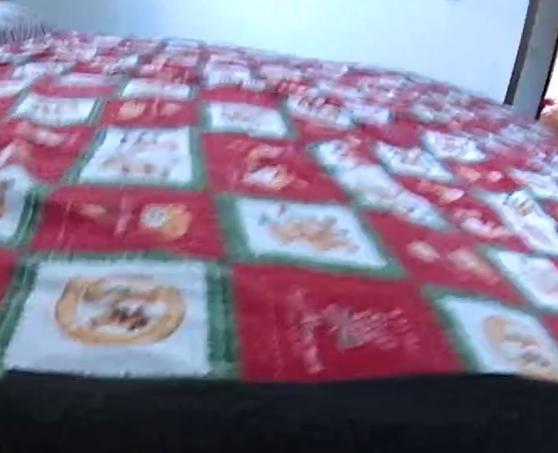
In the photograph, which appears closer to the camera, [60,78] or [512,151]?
[60,78]

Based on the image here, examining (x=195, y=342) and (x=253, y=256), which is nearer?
(x=195, y=342)

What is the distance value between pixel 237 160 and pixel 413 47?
227.8 centimetres

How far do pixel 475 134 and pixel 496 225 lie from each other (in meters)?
0.442

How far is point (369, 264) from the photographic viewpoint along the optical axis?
0.270 metres

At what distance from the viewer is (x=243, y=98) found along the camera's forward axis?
0.610 m

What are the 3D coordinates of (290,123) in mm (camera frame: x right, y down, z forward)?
(14, -112, 543)

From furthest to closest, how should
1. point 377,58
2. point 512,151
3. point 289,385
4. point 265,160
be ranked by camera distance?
point 377,58, point 512,151, point 265,160, point 289,385

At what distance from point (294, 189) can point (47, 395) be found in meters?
0.261

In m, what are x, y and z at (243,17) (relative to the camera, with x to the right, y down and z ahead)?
(-0.130, -0.975, 2.216)

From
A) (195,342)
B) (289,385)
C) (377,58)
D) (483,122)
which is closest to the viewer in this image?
(289,385)

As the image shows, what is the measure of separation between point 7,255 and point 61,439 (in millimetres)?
135

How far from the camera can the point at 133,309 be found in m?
0.192

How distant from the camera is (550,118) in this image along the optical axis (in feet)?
14.365

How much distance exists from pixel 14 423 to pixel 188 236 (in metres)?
0.161

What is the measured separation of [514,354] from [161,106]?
420mm

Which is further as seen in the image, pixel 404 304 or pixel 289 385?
pixel 404 304

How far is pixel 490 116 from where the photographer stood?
119.7 cm

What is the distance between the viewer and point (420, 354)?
0.206 m

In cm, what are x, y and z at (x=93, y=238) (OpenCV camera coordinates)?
(-9.0, 0.3, 23.8)

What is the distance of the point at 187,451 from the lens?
0.356 feet

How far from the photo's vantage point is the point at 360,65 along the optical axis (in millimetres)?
1595

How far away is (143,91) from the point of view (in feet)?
1.896
